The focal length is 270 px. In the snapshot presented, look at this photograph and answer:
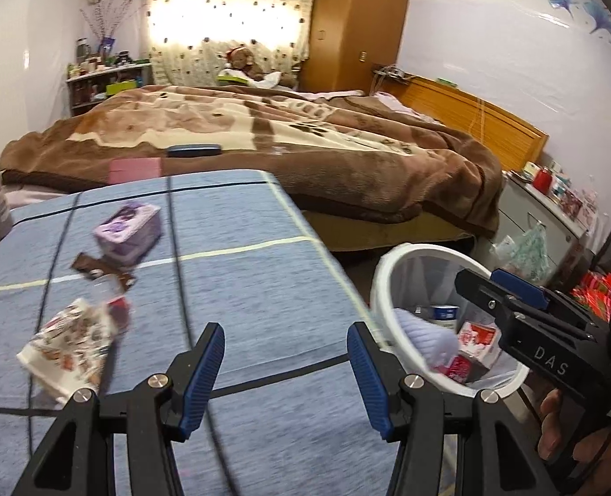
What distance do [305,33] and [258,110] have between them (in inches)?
67.18

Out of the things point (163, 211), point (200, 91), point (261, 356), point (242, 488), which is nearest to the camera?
point (242, 488)

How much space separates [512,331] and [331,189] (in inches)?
22.84

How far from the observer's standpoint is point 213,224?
0.323m

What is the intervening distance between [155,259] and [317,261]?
178 millimetres

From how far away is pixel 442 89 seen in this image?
139.4cm

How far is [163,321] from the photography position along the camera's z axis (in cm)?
20.7

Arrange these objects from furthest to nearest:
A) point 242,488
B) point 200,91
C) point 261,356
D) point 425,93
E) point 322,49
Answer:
point 322,49, point 425,93, point 200,91, point 261,356, point 242,488

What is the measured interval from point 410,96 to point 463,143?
0.907m

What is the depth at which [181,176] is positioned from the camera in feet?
1.325

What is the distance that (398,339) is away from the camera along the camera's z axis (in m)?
0.235

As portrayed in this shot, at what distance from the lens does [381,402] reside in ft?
0.223

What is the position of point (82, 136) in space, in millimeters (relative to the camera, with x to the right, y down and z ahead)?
(-647, -343, 551)

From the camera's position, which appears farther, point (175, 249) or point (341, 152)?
point (341, 152)

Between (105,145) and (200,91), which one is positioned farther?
(200,91)

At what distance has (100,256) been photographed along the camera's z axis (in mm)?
245

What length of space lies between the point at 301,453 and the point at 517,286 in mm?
207

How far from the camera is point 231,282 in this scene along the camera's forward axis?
258 mm

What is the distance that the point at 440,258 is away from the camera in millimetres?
374

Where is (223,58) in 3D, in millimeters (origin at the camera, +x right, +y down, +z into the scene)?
(-713, -1774, 1997)

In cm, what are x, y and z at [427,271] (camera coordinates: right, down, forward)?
(18.5, 3.4, 38.4)

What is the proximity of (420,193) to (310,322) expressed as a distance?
2.183ft

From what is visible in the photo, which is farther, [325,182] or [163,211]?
[325,182]
